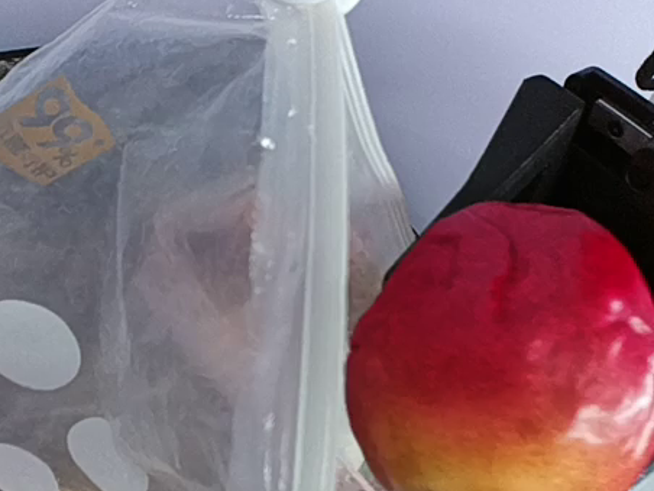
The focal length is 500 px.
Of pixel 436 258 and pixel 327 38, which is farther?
pixel 327 38

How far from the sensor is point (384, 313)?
0.094 m

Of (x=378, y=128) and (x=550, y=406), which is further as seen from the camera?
(x=378, y=128)

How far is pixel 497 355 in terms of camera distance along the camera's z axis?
0.253 ft

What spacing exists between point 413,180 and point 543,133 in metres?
0.639

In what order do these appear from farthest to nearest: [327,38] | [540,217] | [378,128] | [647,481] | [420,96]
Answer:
[378,128]
[420,96]
[647,481]
[327,38]
[540,217]

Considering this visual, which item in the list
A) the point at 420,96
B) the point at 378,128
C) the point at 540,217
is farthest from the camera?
the point at 378,128

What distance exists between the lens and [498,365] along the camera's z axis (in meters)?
0.077

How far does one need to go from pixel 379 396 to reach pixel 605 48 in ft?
2.085

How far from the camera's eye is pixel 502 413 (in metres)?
0.075

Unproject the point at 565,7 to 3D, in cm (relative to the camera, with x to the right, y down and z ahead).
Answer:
(31.3, -31.3, 55.2)

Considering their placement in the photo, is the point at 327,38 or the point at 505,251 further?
the point at 327,38

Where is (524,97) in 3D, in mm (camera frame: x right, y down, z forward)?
(56, -42, 129)

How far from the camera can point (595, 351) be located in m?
0.072

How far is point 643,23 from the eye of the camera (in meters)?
0.498

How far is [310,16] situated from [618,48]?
587 millimetres

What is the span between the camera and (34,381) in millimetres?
275

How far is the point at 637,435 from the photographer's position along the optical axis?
70 millimetres

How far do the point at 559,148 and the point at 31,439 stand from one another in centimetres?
31.9

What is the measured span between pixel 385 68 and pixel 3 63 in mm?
530

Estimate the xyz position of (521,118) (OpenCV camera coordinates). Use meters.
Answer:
(0.053, -0.035, 0.126)

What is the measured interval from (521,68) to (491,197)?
0.589 m

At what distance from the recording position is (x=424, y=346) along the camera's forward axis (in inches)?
3.34
